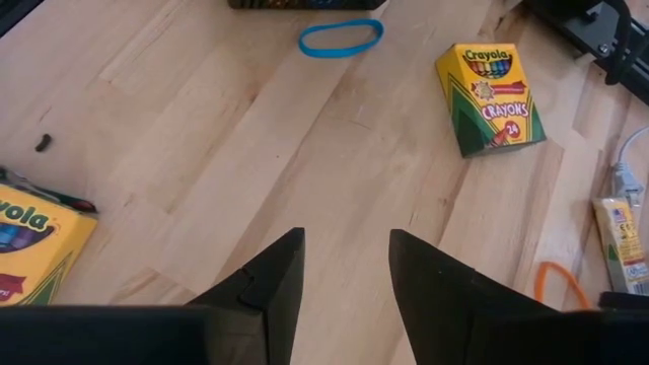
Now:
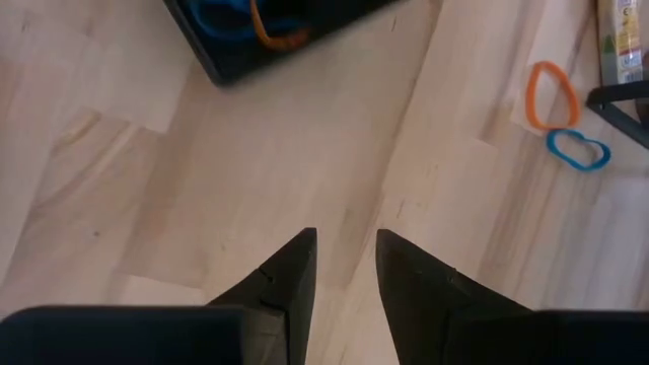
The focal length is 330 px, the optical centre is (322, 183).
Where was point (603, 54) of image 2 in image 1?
[609, 260]
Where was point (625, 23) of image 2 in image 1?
[624, 237]
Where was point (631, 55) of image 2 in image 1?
[637, 265]
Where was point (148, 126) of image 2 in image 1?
[192, 285]
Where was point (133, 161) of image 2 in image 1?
hidden
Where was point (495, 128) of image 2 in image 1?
hidden
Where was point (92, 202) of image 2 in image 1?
hidden
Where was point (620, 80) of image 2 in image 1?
[629, 288]
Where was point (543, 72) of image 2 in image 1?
[550, 270]
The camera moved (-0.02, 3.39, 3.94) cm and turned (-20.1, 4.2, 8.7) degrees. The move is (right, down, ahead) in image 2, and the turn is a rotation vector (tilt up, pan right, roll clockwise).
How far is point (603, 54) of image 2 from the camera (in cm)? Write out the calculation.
Match in image 1: (609, 260)
Lens distortion: small
Corrected for the turn = (609, 260) rotated by (20.1, -4.2, -8.7) degrees = (569, 102)
Disparity in y = 102 - 54 = 48 px
Pixels from centre = 102 - 183 = -81 px
Depth = (focal length * move down - pixels from centre * move ahead) / disparity = (330 * 3.39 - (-81) * 3.94) / 48 = (1118.7 - (-319.14)) / 48 = 1437.84 / 48 = 30.0 cm
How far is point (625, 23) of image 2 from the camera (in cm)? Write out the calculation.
Match in image 1: (624, 237)
Lens distortion: small
Corrected for the turn = (624, 237) rotated by (20.1, -4.2, -8.7) degrees = (586, 77)
Disparity in y = 77 - 23 = 54 px
Pixels from centre = 77 - 183 = -106 px
Depth = (focal length * move down - pixels from centre * move ahead) / disparity = (330 * 3.39 - (-106) * 3.94) / 54 = (1118.7 - (-417.64)) / 54 = 1536.34 / 54 = 28.5 cm
